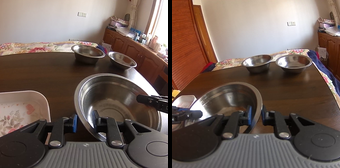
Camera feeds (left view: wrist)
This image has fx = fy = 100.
Question: depth check: the large steel bowl at (115, 102) vs the white floral dish at (11, 115), which is farther
A) the white floral dish B) the large steel bowl
Answer: B

Question: What distance separates the floral blanket at (29, 47) from the camera?
A) 14.1 inches B) 24.1 inches C) 41.3 inches D) 8.2 inches
Answer: C

Question: Distance to point (152, 80) exceeds distance to point (58, 71) by how much?
A) 31.8 inches B) 68.5 inches C) 14.8 inches D) 6.9 inches
Answer: A

Question: Is the dark wooden table at (29, 71) or point (164, 51) the nearer one?
A) point (164, 51) B) the dark wooden table at (29, 71)
Answer: B

Question: farther from camera: point (59, 14) than point (44, 90)?
A) No B) Yes
Answer: B

